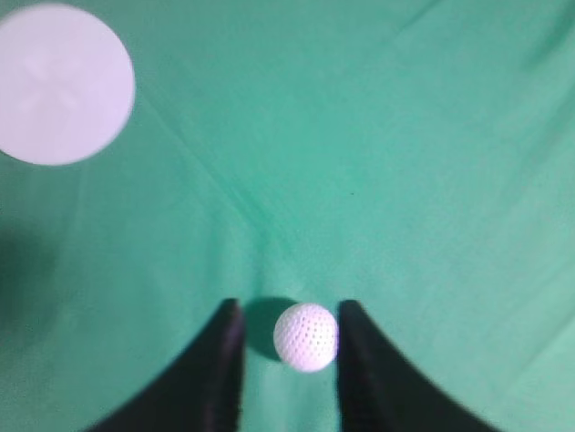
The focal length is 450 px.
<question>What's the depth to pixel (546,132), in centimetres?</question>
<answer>Approximately 32.5 cm.</answer>
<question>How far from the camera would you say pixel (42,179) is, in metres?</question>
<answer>Approximately 0.337 m.</answer>
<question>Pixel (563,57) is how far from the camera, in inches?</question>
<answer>Approximately 13.2 in.</answer>
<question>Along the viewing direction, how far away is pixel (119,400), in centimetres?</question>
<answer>Approximately 30.2 cm.</answer>
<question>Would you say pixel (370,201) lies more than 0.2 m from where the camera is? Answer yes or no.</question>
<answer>Yes.</answer>
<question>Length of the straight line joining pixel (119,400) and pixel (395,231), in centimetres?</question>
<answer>Approximately 21.7 cm.</answer>
